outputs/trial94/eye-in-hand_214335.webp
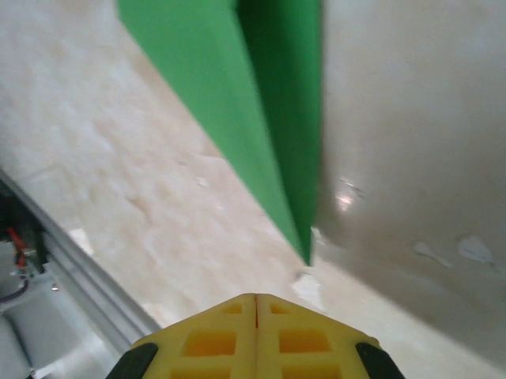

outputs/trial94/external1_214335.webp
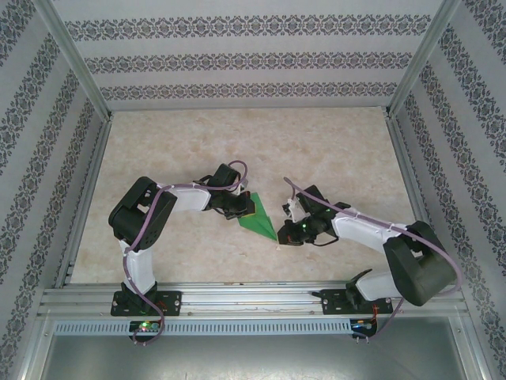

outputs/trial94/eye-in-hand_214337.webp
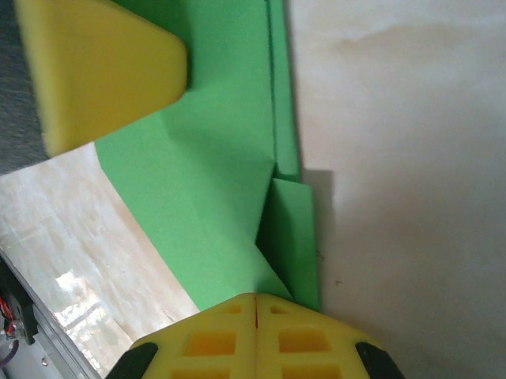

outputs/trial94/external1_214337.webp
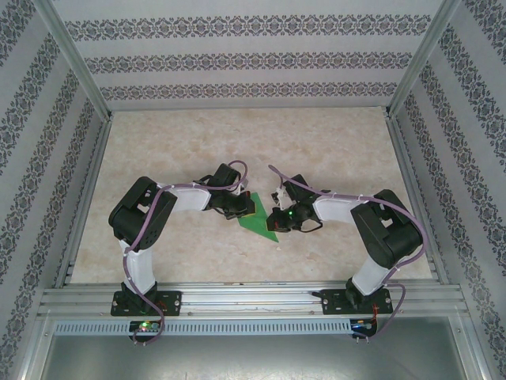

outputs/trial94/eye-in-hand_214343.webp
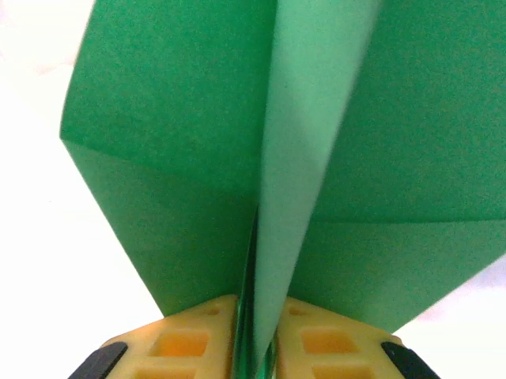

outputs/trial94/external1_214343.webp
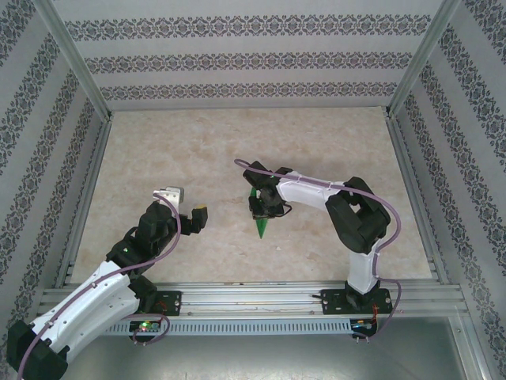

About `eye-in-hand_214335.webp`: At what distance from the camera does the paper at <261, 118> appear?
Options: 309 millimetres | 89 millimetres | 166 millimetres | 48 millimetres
89 millimetres
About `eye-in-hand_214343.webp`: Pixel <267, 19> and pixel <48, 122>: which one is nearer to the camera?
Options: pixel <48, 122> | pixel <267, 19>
pixel <267, 19>
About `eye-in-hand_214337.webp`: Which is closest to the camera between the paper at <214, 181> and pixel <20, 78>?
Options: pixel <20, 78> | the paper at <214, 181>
pixel <20, 78>
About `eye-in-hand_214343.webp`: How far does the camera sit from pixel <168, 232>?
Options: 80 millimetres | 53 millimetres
80 millimetres
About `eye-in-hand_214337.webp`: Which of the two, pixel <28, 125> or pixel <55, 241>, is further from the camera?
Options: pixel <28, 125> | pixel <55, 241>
pixel <55, 241>
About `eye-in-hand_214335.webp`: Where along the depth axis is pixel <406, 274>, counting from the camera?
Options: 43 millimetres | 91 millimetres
91 millimetres
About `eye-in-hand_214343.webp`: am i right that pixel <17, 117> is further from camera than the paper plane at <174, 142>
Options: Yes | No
Yes
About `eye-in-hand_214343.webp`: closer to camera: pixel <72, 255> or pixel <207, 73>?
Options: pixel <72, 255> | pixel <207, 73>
pixel <207, 73>
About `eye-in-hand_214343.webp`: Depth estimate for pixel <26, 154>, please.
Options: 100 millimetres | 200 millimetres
100 millimetres
